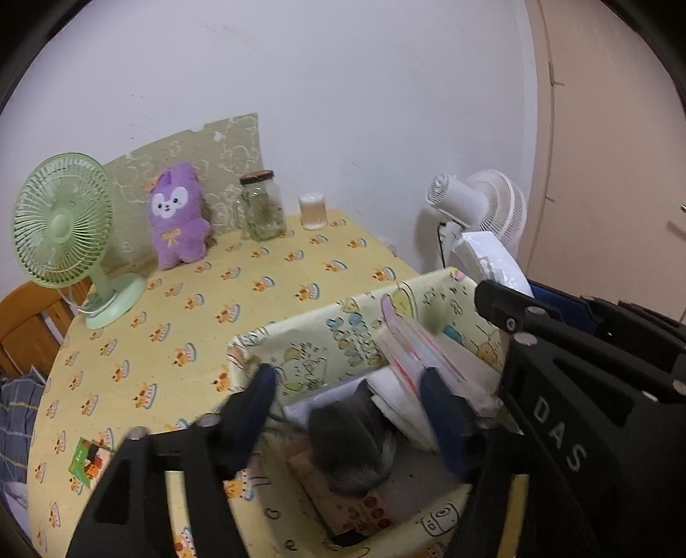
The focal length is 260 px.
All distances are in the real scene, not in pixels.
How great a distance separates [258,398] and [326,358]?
4.42 inches

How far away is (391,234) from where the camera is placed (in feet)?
2.567

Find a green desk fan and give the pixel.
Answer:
[64,223]

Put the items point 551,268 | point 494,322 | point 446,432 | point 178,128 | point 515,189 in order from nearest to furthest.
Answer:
point 446,432, point 494,322, point 178,128, point 515,189, point 551,268

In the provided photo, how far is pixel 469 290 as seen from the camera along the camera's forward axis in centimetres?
19.9

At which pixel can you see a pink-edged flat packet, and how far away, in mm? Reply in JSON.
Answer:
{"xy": [407, 344], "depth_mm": 184}

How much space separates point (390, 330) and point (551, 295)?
0.127 m

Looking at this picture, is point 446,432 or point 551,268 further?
point 551,268

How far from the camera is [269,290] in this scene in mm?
382

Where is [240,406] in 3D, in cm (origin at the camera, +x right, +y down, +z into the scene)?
(-3.6, 3.6, 7.9)

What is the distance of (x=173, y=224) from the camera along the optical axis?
1.416 ft

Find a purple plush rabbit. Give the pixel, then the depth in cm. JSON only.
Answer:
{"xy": [178, 215], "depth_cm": 43.2}

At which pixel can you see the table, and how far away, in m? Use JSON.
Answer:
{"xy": [257, 292], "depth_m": 0.379}

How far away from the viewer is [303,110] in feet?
1.617

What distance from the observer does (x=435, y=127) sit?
62.6 cm

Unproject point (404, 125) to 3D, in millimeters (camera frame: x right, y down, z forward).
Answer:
(159, -476, 597)

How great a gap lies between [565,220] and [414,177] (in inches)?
26.17

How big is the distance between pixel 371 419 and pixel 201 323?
0.277 meters

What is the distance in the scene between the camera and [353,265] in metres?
0.421

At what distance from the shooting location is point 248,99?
43.1cm

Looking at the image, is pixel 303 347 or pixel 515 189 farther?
pixel 515 189

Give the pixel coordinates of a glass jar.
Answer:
[262, 206]
